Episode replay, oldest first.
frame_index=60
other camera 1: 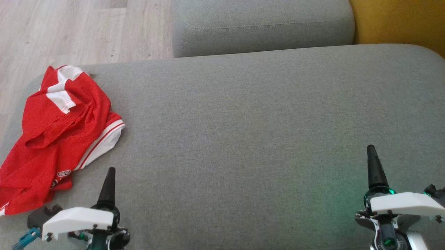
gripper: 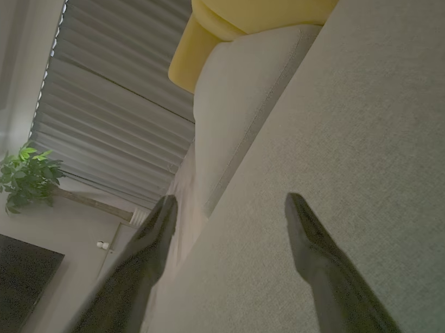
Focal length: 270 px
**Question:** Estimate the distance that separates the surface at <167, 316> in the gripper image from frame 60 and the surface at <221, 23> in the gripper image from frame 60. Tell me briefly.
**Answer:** Looks like 161 cm.

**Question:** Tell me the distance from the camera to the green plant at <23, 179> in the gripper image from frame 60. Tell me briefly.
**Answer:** I'd say 322 cm.

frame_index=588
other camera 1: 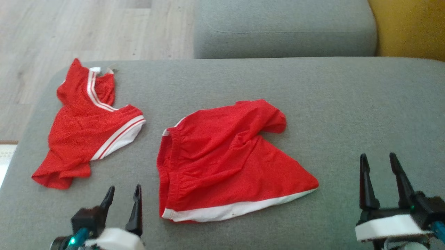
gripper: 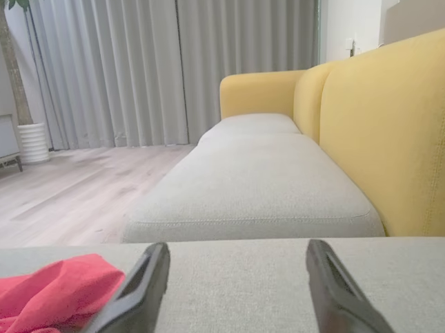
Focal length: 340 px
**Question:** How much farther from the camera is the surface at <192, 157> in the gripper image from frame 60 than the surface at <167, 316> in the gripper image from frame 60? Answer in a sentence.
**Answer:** The surface at <192, 157> in the gripper image from frame 60 is 299 cm farther back.

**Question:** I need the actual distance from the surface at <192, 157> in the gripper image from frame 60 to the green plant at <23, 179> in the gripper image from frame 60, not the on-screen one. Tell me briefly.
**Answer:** ~203 cm

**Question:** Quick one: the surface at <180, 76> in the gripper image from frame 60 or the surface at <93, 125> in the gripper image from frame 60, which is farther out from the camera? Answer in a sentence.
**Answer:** The surface at <93, 125> in the gripper image from frame 60 sits farther back.

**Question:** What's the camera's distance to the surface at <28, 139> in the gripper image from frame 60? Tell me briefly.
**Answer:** About 385 cm from the camera.

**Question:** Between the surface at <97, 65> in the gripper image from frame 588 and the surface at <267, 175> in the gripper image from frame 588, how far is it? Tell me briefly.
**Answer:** Straight line: 360 cm.

